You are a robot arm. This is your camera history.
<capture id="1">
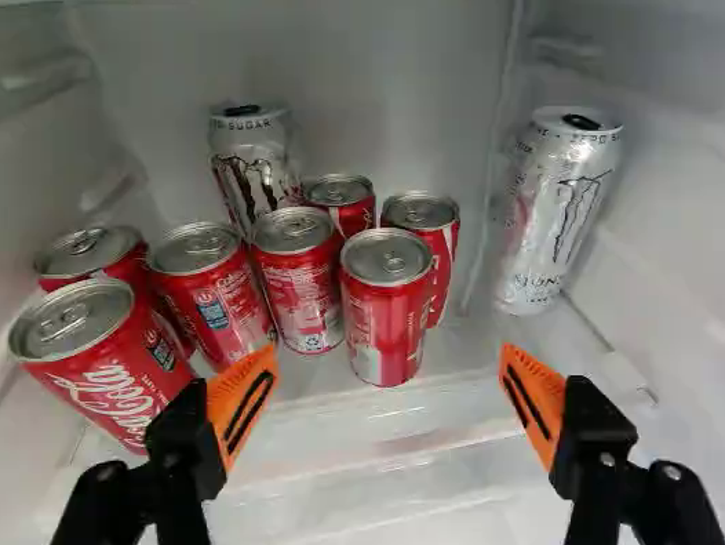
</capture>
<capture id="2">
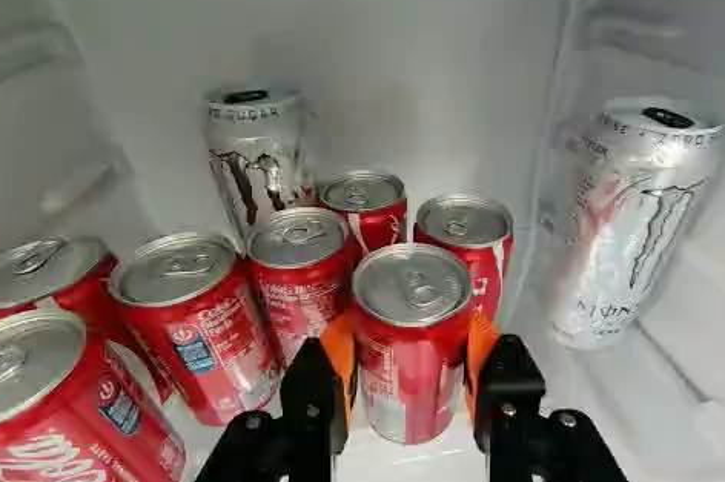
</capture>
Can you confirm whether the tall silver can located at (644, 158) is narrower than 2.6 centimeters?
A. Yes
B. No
B
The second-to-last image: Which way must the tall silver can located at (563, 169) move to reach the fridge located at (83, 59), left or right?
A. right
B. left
B
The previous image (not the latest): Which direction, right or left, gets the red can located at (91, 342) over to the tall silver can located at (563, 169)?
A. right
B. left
A
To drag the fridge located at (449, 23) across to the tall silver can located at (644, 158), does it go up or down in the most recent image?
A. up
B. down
B
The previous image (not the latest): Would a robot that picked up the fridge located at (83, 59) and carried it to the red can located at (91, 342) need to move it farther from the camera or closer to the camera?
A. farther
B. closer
B
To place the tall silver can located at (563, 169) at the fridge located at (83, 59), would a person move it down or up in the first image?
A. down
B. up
B
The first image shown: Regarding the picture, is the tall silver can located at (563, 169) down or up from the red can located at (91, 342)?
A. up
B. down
A
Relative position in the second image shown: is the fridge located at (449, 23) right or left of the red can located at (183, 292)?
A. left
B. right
B
